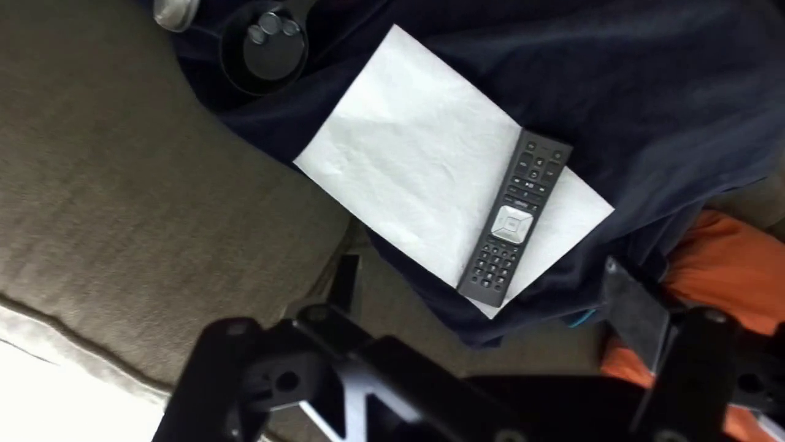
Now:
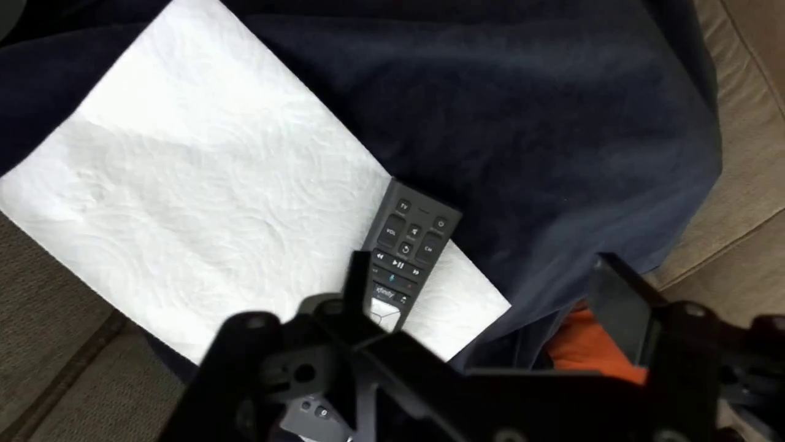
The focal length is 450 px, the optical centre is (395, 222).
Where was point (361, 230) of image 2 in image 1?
[503, 165]
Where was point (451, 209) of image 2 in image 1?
[564, 145]
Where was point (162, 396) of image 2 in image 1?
[382, 282]
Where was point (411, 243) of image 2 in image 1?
[537, 170]
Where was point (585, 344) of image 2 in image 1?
[711, 254]
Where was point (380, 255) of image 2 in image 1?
[517, 180]
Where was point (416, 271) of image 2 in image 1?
[542, 189]
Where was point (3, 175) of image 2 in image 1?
[301, 152]
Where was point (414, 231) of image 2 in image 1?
[539, 162]
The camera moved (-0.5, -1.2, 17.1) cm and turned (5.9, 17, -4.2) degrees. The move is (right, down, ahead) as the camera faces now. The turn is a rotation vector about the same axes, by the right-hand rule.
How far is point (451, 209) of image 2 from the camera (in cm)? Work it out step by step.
Match in image 1: (564, 145)
Lens distortion: small
Corrected for the turn = (564, 145) rotated by (-5.9, -17, 4.2) degrees = (425, 203)
Shift in x = 425 - 451 = -26 px
Pixels from centre = 425 - 395 = 30 px
Depth = (focal length × move right - pixels from centre × move ahead) / shift = (450 × (-0.5) - 30 × 17.1) / (-26) = (-225 - 513) / (-26) = -738 / (-26) = 28.4 cm
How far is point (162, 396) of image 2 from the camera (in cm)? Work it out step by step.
Match in image 1: (382, 282)
Lens distortion: small
Corrected for the turn = (382, 282) rotated by (-5.9, -17, 4.2) degrees = (235, 329)
Shift in x = 235 - 162 = 73 px
Pixels from centre = 235 - 395 = -160 px
Depth = (focal length × move right - pixels from centre × move ahead) / shift = (450 × (-0.5) - (-160) × 17.1) / 73 = (-225 - (-2736)) / 73 = 2511 / 73 = 34.4 cm
